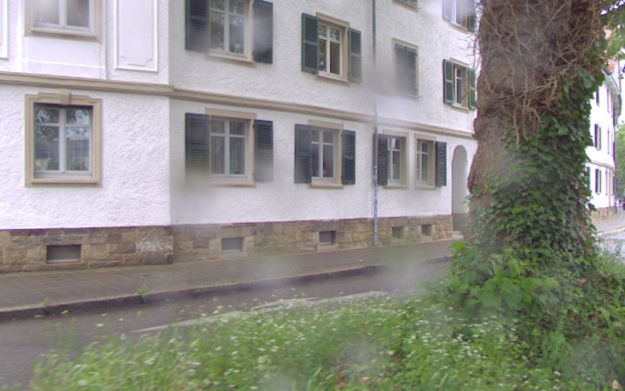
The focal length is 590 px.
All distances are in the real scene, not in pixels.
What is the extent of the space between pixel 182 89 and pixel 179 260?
3.79m

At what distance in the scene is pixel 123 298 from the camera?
358 inches

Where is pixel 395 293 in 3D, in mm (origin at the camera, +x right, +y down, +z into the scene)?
(1385, 1585, 10075)

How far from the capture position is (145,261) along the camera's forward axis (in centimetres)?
1253

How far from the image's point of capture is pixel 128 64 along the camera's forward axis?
12.5 m

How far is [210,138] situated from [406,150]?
7.73 m

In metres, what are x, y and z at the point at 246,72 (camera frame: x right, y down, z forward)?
(-1.65, -2.97, 14.67)

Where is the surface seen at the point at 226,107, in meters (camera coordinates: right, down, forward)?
(-2.11, -2.06, 14.21)

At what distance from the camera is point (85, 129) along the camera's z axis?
12.5 m

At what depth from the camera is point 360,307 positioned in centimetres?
1756

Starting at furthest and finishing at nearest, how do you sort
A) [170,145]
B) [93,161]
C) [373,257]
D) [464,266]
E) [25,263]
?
1. [373,257]
2. [170,145]
3. [93,161]
4. [25,263]
5. [464,266]

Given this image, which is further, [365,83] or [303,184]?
[365,83]

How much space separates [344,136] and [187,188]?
5494 mm

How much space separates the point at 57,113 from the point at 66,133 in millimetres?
462

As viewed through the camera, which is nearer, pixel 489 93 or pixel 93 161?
pixel 489 93

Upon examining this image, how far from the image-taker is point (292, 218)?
15.6 meters

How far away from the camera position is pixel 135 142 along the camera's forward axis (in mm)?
12554

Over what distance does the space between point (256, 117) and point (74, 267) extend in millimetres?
5676

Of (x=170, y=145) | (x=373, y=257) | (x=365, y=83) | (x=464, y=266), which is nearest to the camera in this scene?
(x=464, y=266)

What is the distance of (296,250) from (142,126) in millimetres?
5284

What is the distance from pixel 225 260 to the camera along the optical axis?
1367 cm

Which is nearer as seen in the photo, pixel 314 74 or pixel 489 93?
pixel 489 93

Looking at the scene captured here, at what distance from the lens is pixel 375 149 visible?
18347mm
